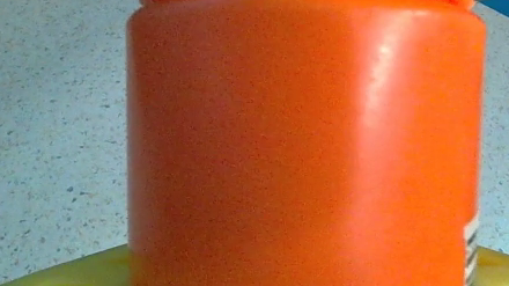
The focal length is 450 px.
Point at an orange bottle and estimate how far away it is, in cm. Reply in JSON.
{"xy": [305, 60], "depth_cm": 4.6}
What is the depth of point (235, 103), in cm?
4.8
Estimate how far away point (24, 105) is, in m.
0.35
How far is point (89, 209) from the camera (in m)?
0.31
